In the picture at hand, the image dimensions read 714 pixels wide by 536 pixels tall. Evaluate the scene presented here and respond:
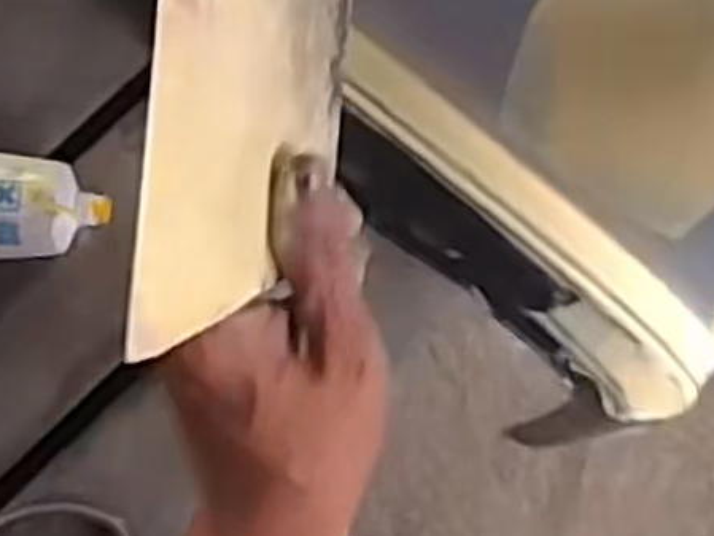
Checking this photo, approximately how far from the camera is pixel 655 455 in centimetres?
110.2

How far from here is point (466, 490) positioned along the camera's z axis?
108.3 centimetres

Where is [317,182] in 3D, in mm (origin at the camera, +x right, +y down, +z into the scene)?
(-12, -24, 327)

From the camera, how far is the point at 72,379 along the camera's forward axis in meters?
0.493

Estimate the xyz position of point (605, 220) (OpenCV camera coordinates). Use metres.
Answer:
(0.099, -0.020, 0.490)

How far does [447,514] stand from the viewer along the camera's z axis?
3.548 feet

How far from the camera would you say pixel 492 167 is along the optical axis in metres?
0.474

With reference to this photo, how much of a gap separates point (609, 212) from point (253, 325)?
8.25 inches

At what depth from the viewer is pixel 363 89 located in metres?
0.463

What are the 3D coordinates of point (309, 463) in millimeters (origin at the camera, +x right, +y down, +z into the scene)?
(-15, 56, 342)

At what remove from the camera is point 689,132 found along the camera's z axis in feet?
1.476

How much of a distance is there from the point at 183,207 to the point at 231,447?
78 millimetres

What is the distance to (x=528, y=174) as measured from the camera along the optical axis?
18.81 inches

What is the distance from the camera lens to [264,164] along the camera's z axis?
1.059 ft
